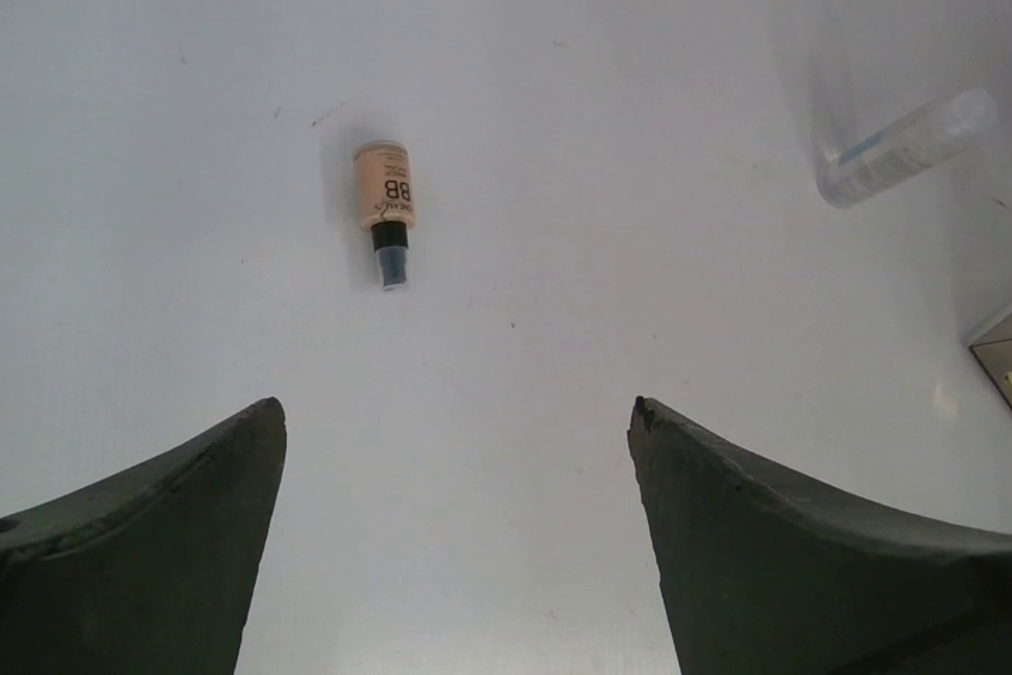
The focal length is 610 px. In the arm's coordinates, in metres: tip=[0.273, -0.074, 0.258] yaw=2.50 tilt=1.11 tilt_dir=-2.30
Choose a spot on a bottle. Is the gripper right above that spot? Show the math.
Bottle: at (925, 139)
Going straight down, the gripper lands at: (391, 449)
Gap right in the image ≈ 0.348 m
Gap up in the image ≈ 0.203 m
Image right, in the arm's axes = (cos(yaw), sin(yaw)) = (cos(2.50), sin(2.50)) = (-0.801, 0.598)
Image up, in the arm's axes = (-sin(yaw), cos(yaw)) = (-0.598, -0.801)
Move = gap right × image right + gap up × image up = 0.348 × (-0.801, 0.598) + 0.203 × (-0.598, -0.801) = (-0.400, 0.046) m
New position = tip + move = (0.273, -0.074) + (-0.400, 0.046) = (-0.127, -0.028) m
Distance to move = √((-0.400)² + 0.046²) = 0.403 m
Lined up (within 0.02 m)? 0.403 ≥ 0.02, so no
